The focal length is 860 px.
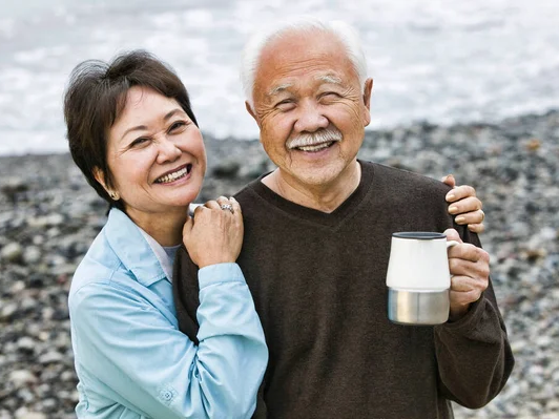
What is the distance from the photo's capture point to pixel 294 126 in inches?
109

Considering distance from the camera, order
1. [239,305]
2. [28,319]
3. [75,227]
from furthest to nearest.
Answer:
[75,227] → [28,319] → [239,305]

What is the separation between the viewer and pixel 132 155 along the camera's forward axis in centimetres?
288

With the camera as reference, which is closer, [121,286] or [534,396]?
[121,286]

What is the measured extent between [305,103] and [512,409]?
3.69 metres

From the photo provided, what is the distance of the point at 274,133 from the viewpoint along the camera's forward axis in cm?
282

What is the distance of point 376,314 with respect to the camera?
9.18 feet

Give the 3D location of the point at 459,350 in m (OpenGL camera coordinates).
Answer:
(0.56, -0.44, -2.67)

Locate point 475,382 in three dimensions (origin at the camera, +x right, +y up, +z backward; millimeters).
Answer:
(633, -560, -2762)

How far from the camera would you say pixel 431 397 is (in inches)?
112

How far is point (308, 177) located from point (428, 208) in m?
0.43

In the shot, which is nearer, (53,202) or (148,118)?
(148,118)

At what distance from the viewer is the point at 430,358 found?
282cm

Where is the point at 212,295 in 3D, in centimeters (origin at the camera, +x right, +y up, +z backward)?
(-21, -27, -266)

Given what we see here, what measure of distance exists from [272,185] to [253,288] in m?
0.37

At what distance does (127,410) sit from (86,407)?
0.80 feet

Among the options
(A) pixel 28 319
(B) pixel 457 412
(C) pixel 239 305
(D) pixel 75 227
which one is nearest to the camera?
(C) pixel 239 305

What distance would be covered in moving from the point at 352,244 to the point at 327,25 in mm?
720

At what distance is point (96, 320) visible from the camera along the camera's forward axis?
8.82ft

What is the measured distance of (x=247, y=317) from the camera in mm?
2665

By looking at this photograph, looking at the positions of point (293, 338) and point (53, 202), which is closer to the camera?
point (293, 338)

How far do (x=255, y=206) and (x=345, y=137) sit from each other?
40 centimetres

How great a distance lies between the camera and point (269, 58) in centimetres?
279
